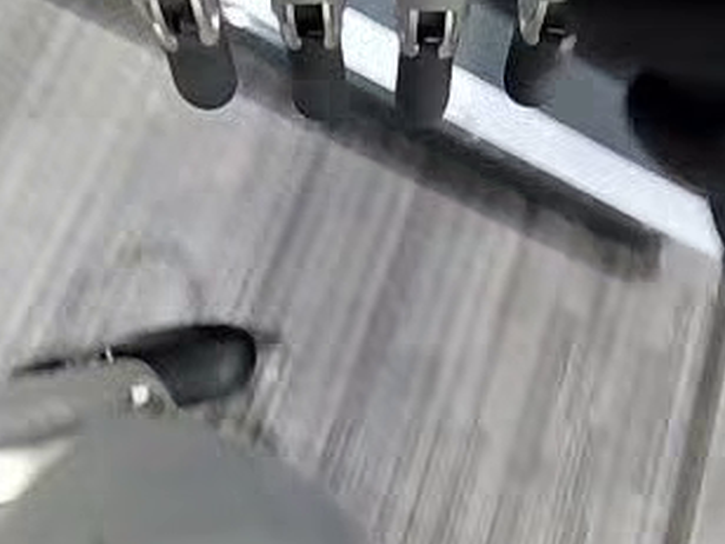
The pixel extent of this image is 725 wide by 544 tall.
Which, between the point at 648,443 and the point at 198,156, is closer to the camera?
the point at 198,156

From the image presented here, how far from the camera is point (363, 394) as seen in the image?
656 millimetres

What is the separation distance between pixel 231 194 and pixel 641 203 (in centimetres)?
35.0

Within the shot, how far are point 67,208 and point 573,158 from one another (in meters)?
0.41

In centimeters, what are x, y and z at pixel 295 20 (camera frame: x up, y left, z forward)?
(5.4, 1.4, 15.8)

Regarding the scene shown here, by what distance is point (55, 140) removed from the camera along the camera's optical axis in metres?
0.62

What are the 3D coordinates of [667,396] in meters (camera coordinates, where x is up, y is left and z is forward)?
(-0.130, -0.317, 0.743)

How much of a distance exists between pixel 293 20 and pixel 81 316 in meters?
0.50

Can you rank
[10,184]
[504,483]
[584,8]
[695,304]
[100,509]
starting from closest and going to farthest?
[584,8], [100,509], [10,184], [504,483], [695,304]

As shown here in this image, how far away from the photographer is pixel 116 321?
611 millimetres

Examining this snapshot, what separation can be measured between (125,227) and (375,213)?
0.22 meters

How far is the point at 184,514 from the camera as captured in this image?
25.5 cm

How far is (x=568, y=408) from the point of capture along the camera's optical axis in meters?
0.71

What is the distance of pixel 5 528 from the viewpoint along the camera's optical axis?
0.878 ft

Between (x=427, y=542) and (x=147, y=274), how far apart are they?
0.34 meters

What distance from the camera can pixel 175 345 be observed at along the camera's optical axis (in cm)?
60.9

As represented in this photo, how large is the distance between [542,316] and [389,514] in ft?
0.79

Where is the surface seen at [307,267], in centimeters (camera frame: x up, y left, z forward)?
(0.4, 4.9, 66.3)

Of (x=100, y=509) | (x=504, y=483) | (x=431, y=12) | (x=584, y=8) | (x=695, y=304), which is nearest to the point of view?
(x=584, y=8)

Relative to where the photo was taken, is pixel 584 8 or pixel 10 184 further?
pixel 10 184

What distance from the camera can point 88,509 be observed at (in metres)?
0.27

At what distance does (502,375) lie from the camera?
0.70 m

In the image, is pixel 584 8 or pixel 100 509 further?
pixel 100 509
